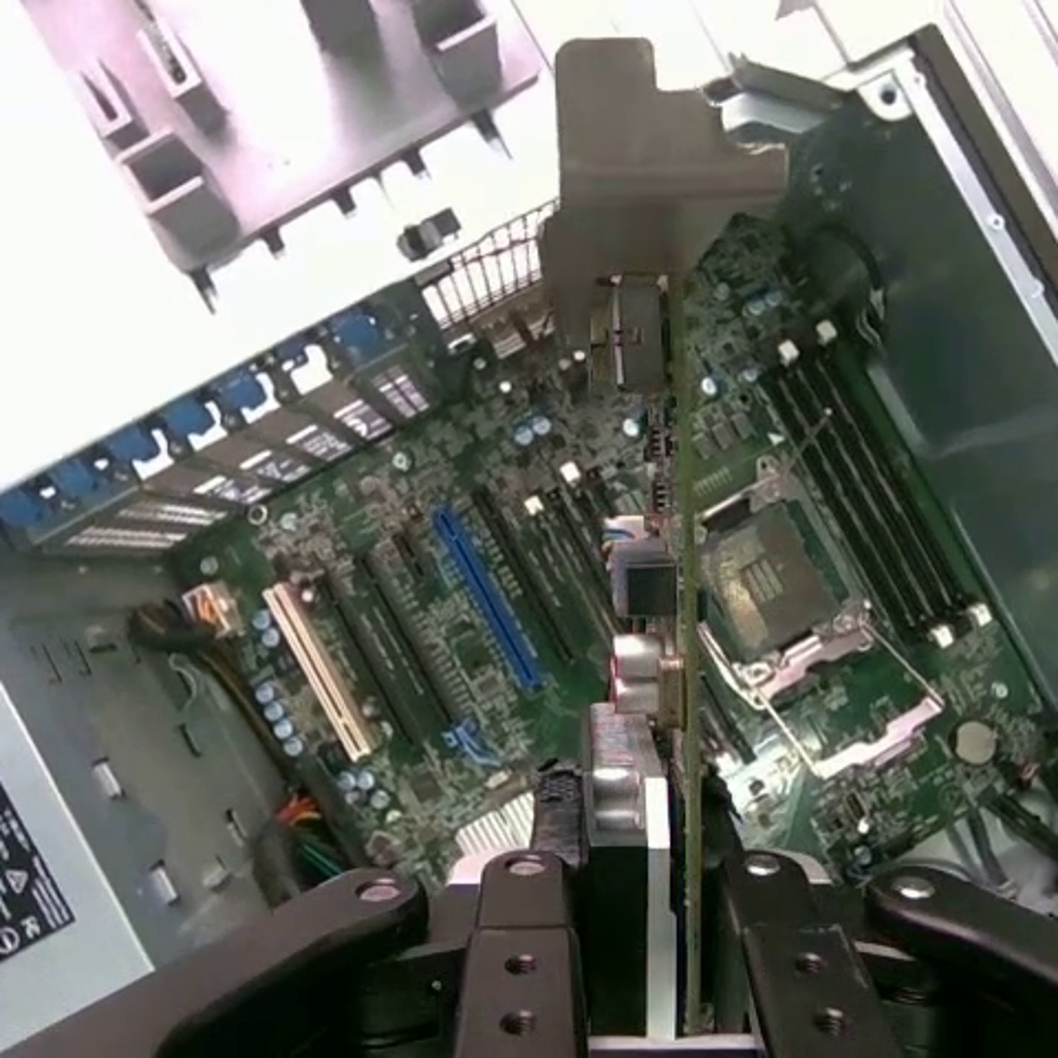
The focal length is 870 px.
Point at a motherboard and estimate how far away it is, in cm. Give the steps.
Location: (426, 607)
Edges: (288, 757), (918, 476)
Span in the image = sqrt((918 - 288)**2 + (757 - 476)**2) = 690 px
Physical span ~ 31.9 cm
Depth = focal length * physical span / span in the image = 870 * 31.9 / 690 = 40.2 cm
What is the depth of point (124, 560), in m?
0.36
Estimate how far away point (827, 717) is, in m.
0.40
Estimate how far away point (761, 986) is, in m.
0.08
